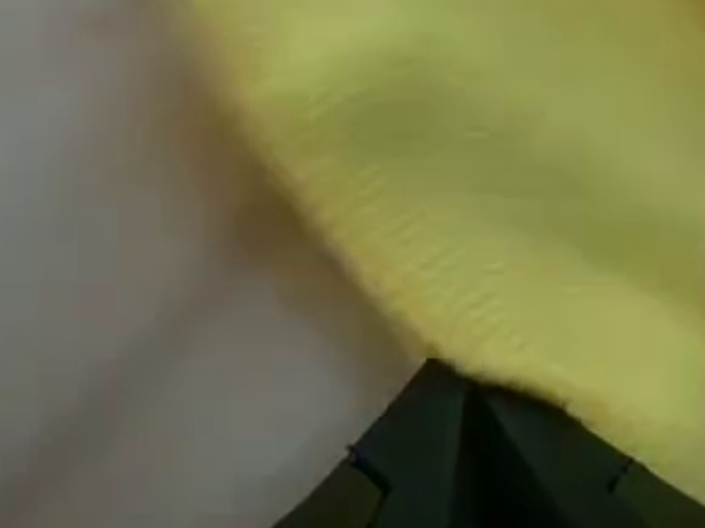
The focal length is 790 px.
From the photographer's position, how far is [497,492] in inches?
3.33

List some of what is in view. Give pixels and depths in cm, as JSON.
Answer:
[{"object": "fabric", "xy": [631, 180], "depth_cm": 11.5}]

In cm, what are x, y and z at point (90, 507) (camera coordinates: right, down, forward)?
(-2.6, 2.5, 8.1)

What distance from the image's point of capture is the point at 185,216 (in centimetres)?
9.8

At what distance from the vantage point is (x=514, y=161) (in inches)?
4.33

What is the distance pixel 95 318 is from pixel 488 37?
0.068m

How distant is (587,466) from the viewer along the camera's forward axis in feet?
0.237

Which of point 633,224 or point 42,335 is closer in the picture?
point 42,335

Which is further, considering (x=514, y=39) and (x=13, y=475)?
(x=514, y=39)

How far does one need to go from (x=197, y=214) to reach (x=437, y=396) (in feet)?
0.121

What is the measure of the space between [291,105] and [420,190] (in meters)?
0.020

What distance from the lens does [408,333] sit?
0.098 m

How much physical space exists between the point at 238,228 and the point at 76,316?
22 millimetres

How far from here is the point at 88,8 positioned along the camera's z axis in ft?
0.354

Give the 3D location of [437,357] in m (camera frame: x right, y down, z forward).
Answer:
(0.011, 0.011, 0.096)

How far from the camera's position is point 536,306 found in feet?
0.335

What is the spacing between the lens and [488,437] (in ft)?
0.289
